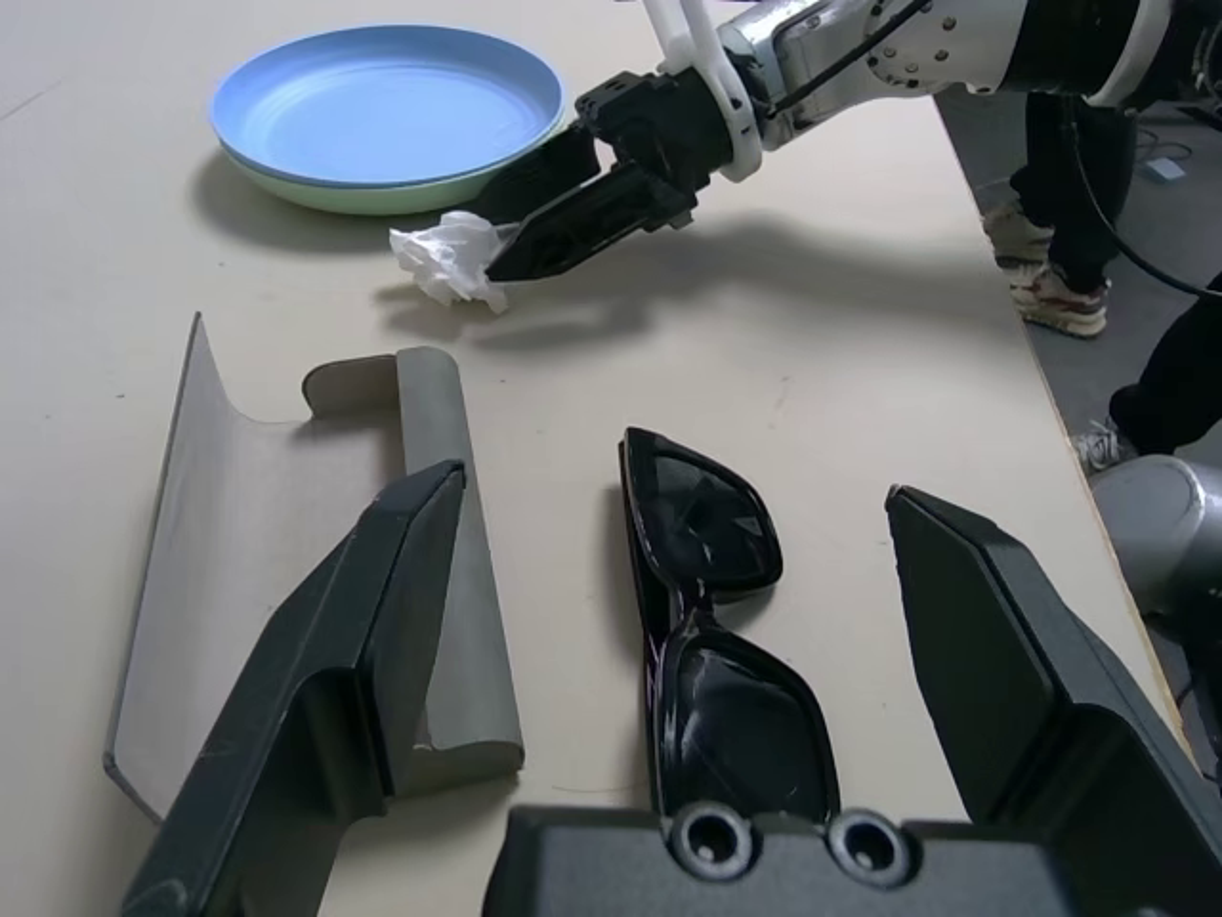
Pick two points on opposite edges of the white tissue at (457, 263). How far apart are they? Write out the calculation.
Real size: about 3.9 cm
Endpoints: (404, 270), (492, 260)
Size in the image = sqrt((492 - 404)^2 + (270 - 260)^2) = 89 px
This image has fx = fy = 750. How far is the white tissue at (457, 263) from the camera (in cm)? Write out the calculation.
Distance = focal length * real size / size in the image = 750 * 3.9 / 89 = 32.9 cm
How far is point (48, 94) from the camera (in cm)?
48.2
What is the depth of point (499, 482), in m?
0.272
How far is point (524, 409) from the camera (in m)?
0.298
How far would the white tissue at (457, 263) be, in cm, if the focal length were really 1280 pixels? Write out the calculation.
Distance = focal length * real size / size in the image = 1280 * 3.9 / 89 = 56.1 cm
